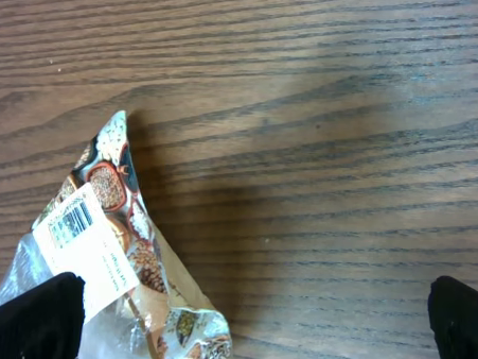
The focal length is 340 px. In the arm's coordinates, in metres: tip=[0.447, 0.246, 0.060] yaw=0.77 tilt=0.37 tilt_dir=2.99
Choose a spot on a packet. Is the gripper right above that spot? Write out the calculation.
Packet: at (160, 322)
Spot straight below the gripper: (297, 224)
Offset right in the image ~ -0.047 m
Offset up in the image ~ -0.030 m
Image right, in the arm's axes = (cos(yaw), sin(yaw)) = (cos(0.77), sin(0.77)) = (0.718, 0.696)
Image up, in the arm's axes = (-sin(yaw), cos(yaw)) = (-0.696, 0.718)
Move = offset right * image right + offset up * image up = -0.047 * (0.718, 0.696) + (-0.030) * (-0.696, 0.718) = (-0.013, -0.054) m
New position = tip + move = (0.447, 0.246) + (-0.013, -0.054) = (0.434, 0.192) m
Length of the move = sqrt((-0.013)**2 + (-0.054)**2) = 0.056 m
Lined up (within 0.02 m)? 0.056 >= 0.02, so no
